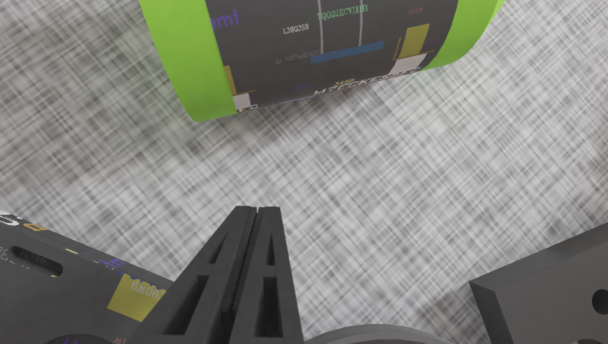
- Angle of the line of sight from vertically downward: 9°
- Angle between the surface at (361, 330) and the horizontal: 84°
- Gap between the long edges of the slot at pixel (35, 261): 0.2 inches
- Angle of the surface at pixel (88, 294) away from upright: 90°
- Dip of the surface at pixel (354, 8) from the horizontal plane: 44°
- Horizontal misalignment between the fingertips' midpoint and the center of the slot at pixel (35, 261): 3.3 inches
